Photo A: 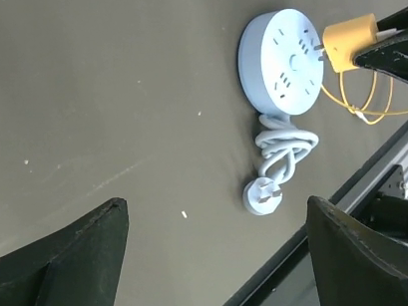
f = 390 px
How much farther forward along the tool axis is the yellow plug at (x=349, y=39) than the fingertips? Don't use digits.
twenty-two centimetres
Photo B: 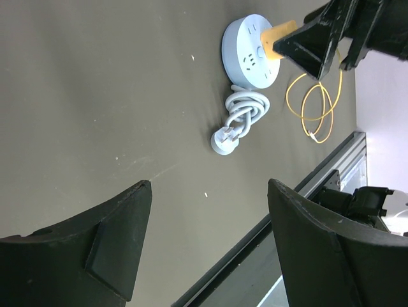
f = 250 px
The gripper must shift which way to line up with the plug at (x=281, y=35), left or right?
right
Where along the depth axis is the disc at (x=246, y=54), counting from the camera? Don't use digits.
thirty-three centimetres
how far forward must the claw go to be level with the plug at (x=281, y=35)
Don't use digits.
twenty-five centimetres
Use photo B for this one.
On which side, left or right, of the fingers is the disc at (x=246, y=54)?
right
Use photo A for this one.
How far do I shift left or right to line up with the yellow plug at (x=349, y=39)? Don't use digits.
right twelve centimetres
